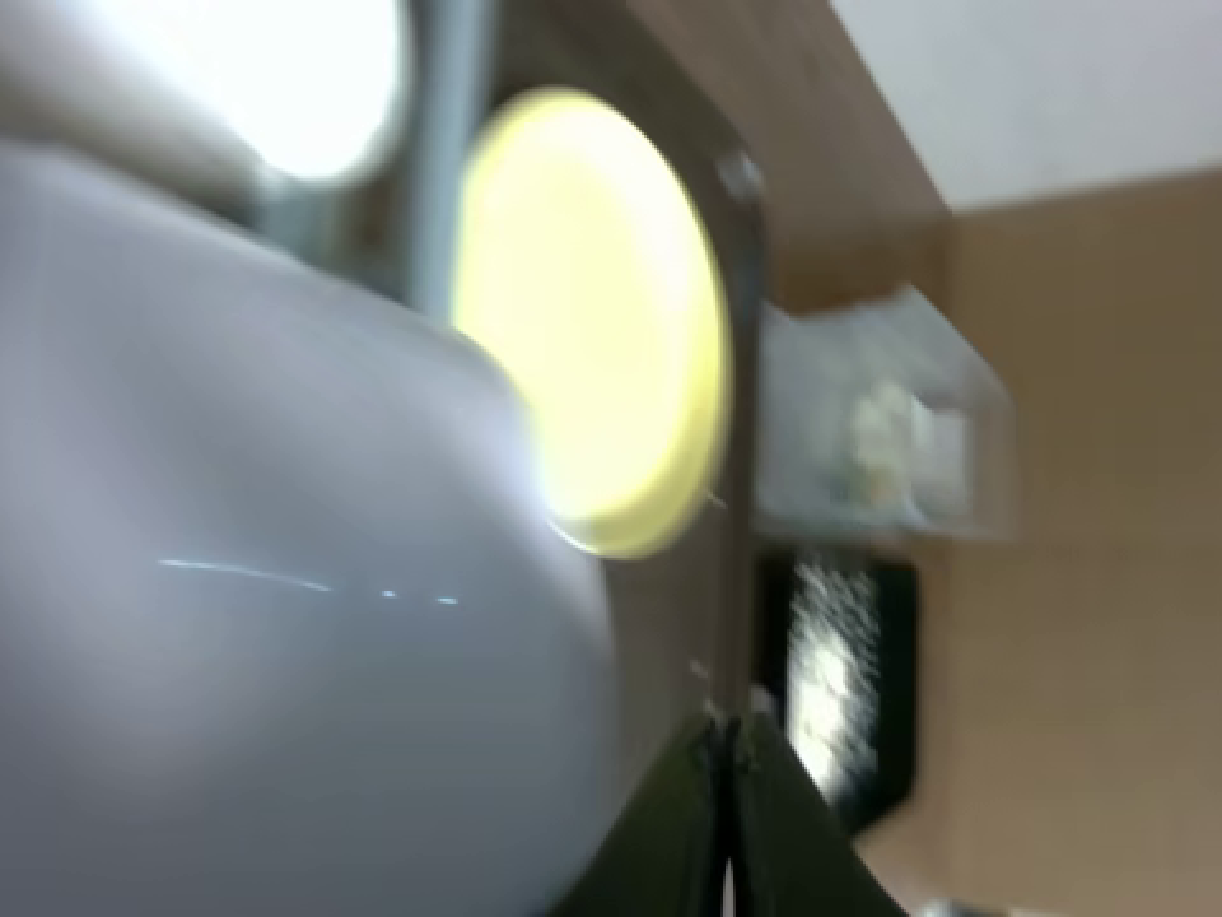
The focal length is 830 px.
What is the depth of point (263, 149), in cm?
22.7
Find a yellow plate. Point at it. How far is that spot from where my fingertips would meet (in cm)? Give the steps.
Where the fingertips would meet: at (704, 752), depth ~ 9.5 cm
Yellow plate: at (591, 294), depth ~ 36.2 cm
Forward = object depth - fingertip depth = 36.2 - 9.5 = 26.7 cm
Right of the fingertips ~ -5.2 cm
Down from the fingertips ~ -10.6 cm
Distance = sqrt(forward**2 + right**2 + down**2) = sqrt(26.7**2 + (-5.2)**2 + (-10.6)**2) = 29.2 cm
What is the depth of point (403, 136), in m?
0.27
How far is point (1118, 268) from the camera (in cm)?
95.0
